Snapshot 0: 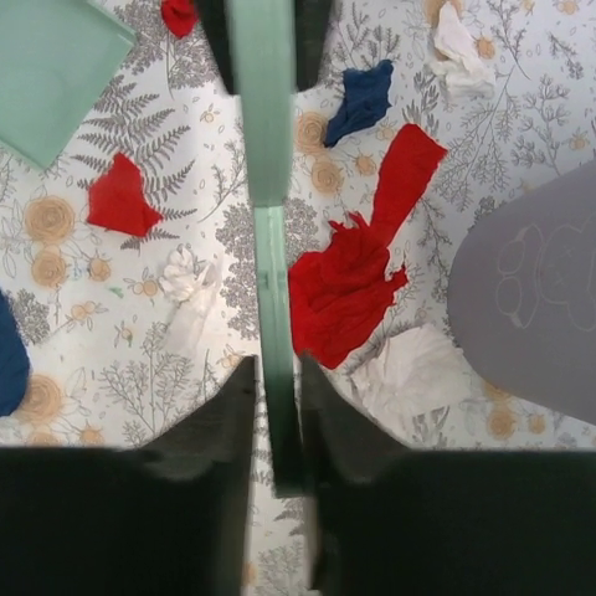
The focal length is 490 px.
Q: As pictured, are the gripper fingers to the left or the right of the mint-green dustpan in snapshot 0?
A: Right
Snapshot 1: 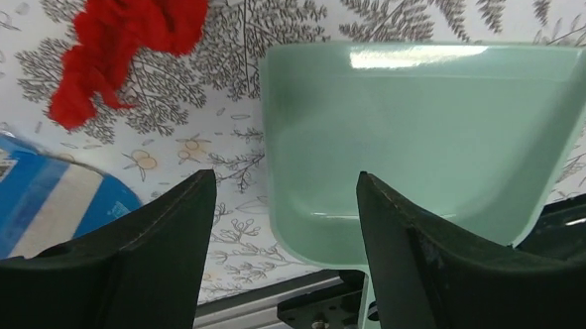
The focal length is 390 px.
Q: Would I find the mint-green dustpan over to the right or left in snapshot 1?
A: Right
